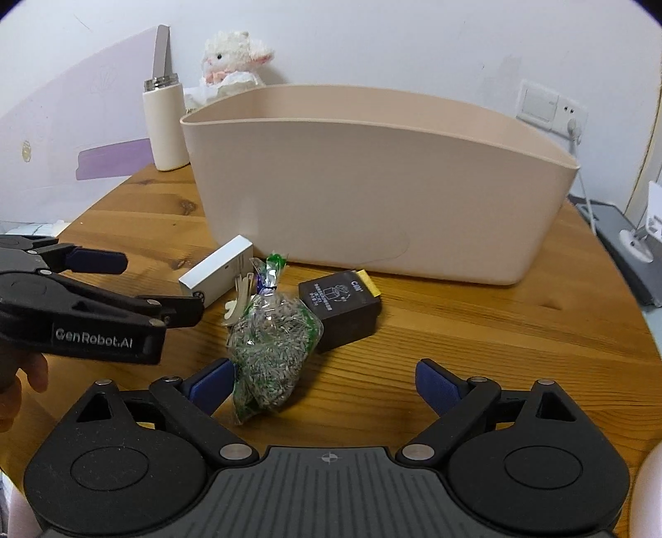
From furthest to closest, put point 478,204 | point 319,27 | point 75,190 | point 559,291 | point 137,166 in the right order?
point 75,190, point 137,166, point 319,27, point 559,291, point 478,204

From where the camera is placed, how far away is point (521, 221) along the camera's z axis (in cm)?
17.9

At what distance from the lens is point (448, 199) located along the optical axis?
177mm

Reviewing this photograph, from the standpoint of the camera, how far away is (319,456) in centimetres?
5.7

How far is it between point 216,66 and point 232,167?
0.463m

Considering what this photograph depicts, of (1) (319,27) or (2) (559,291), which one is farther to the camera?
(1) (319,27)

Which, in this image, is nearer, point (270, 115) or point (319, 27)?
point (270, 115)

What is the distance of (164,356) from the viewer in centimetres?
18.6

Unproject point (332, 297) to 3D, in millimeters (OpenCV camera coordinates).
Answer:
(2, 3, 182)

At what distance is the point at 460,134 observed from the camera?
31.0 centimetres

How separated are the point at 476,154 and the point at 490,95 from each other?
520mm

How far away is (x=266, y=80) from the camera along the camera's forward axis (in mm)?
556

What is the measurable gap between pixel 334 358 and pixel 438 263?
10.4 cm

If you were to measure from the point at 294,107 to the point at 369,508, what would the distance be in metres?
0.383

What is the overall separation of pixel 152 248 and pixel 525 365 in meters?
0.343

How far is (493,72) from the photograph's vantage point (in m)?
0.437

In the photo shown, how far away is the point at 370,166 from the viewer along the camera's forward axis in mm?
169

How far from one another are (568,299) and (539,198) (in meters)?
0.133

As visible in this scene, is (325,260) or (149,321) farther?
(325,260)

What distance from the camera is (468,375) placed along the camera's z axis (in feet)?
0.591

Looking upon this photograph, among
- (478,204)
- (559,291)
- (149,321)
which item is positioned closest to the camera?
(149,321)

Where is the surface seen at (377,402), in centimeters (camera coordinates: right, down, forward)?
(2.8, 6.3, 16.9)

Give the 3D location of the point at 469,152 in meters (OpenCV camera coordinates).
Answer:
(0.080, -0.079, 0.150)
